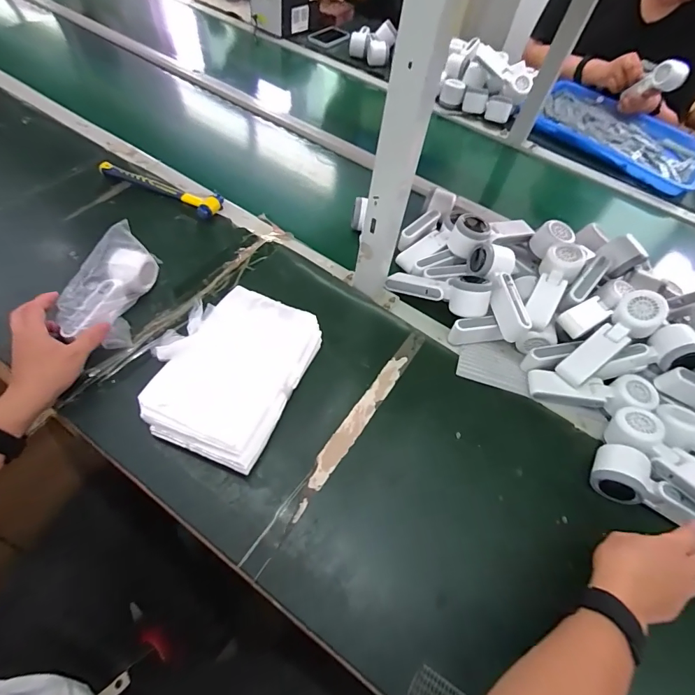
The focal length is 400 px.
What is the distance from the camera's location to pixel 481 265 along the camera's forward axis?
24.53 inches

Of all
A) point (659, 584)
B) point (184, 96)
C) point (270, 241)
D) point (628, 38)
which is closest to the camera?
point (659, 584)

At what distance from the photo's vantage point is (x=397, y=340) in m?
0.61

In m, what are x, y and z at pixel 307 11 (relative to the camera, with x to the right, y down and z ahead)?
(-0.122, -1.020, 1.202)

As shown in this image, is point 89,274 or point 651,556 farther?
point 89,274

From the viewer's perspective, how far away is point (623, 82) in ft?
3.48

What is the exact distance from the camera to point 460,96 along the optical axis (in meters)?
1.05

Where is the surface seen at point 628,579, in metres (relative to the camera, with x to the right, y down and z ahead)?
(0.280, 0.232, 0.395)

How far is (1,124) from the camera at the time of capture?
31.89 inches

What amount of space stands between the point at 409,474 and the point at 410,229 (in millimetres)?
431

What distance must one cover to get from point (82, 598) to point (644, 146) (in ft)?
5.20

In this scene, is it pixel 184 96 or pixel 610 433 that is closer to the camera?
pixel 610 433

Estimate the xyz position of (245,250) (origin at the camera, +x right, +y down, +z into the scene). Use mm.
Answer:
(-176, -167, 682)

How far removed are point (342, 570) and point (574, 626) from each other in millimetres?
225

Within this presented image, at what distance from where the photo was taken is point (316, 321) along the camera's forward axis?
57.1 cm

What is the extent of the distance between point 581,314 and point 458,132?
731mm

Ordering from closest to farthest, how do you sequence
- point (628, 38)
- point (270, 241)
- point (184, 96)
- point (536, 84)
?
point (270, 241)
point (536, 84)
point (628, 38)
point (184, 96)

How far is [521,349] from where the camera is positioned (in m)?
0.61

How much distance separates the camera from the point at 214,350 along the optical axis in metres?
0.51

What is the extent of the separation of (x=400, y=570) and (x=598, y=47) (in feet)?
5.28

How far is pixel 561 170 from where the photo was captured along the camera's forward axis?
4.794 feet

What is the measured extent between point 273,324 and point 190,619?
579 millimetres

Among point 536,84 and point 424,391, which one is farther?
point 536,84
